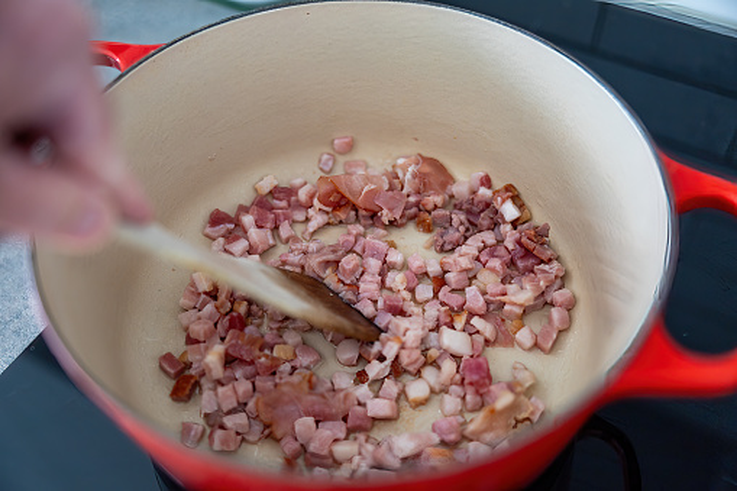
What size is the diced bacon seen at x=411, y=443 along its longest edge?
2.1 cm

please estimate depth for the diced bacon seen at x=411, y=443
45.5 cm

what is distance between the wooden spoon seen at x=255, y=281 and the red pot handle seen at x=119, y=54
14.0 cm

